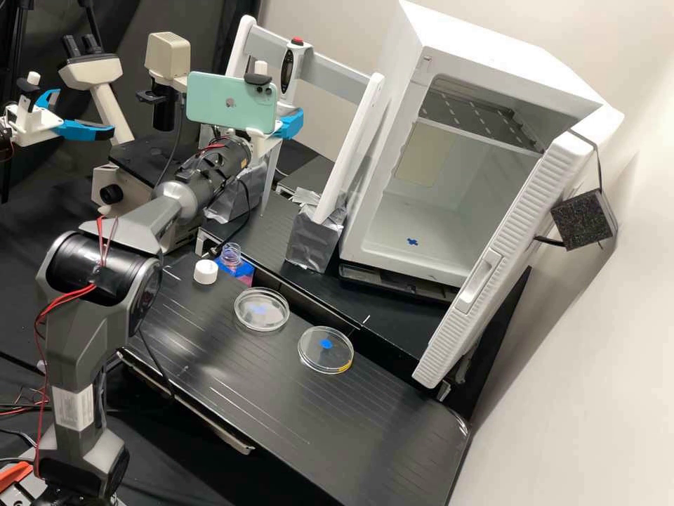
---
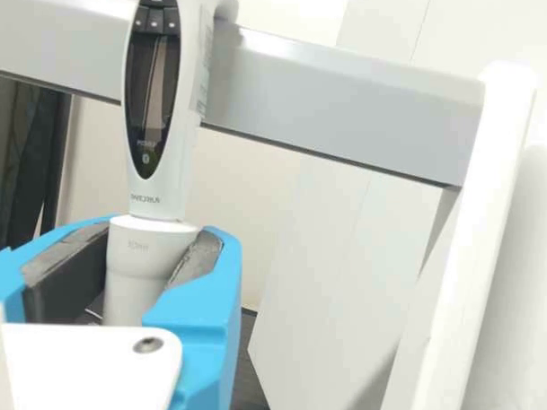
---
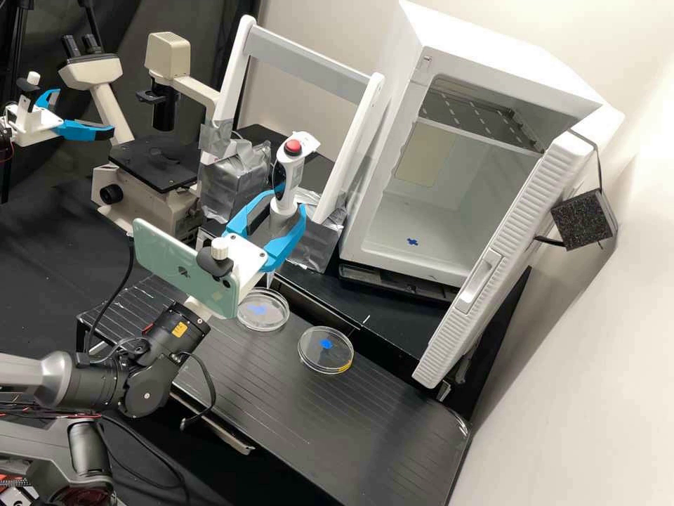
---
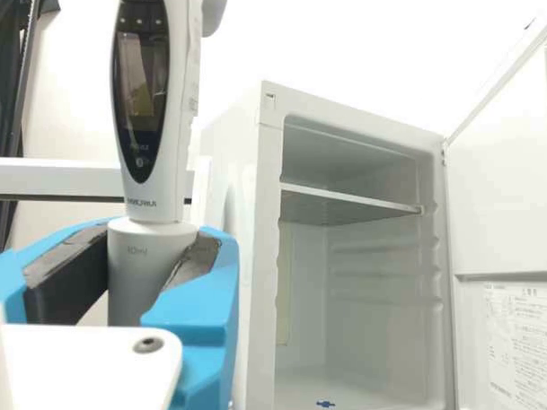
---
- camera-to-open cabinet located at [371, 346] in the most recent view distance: 26 inches
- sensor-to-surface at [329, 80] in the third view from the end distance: 7 inches
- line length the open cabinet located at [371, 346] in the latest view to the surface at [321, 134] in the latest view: 15 inches
